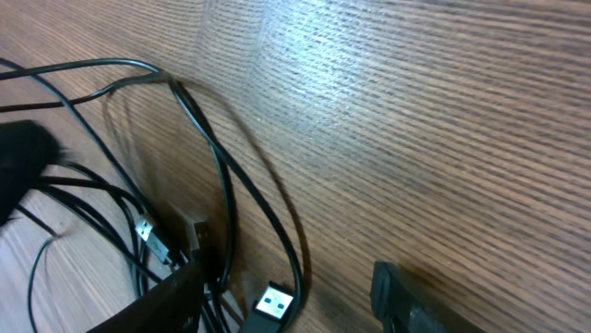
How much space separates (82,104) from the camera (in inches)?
8.45

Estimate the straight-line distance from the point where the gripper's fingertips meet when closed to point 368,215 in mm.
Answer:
34

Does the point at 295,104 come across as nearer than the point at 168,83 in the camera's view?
Yes

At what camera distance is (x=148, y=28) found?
164 mm

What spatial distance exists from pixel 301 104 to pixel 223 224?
0.232 feet

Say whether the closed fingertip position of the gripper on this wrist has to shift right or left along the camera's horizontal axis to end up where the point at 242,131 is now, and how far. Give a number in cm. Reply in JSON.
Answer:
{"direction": "left", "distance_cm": 2.2}

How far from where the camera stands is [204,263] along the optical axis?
14.6cm

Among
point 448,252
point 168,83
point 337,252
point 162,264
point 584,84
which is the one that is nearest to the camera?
point 584,84

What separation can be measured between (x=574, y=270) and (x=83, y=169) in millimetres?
273

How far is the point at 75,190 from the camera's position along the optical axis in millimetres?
234

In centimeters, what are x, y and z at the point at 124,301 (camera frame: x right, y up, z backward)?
(-11.9, -9.5, -20.9)

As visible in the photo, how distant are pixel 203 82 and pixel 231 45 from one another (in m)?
0.02

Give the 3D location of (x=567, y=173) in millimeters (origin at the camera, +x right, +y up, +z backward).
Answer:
(70, -2, -75)

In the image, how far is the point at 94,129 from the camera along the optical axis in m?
0.21

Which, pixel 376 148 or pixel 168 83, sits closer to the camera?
pixel 376 148

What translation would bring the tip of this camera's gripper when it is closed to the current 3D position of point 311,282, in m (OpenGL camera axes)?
(0.008, -0.013, -0.027)

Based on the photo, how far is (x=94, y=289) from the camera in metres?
0.23

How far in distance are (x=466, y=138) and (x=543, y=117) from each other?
0.059 ft

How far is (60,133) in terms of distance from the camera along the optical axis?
0.24 meters

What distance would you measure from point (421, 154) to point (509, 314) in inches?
2.03

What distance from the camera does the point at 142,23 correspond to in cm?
16.7

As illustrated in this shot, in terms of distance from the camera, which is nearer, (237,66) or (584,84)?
(584,84)

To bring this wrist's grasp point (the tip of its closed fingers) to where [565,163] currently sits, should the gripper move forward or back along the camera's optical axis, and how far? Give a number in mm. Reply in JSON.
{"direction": "back", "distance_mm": 19}

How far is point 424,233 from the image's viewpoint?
96mm

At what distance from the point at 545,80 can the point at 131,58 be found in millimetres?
193

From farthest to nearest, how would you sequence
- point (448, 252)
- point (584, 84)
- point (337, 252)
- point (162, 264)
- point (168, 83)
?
point (162, 264) > point (168, 83) > point (337, 252) > point (448, 252) > point (584, 84)

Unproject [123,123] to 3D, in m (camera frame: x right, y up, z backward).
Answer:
(-0.107, 0.027, -0.188)
